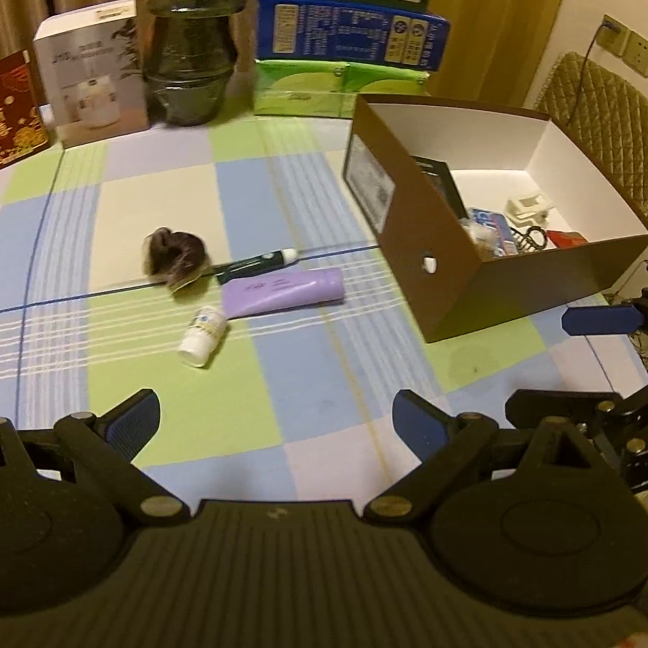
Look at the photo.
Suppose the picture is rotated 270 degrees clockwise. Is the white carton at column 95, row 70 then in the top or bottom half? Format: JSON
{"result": "bottom"}
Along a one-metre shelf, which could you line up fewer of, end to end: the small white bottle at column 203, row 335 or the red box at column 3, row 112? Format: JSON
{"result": "the red box"}
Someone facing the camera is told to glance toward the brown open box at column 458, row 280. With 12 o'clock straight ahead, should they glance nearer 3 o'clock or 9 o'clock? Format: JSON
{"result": "9 o'clock"}
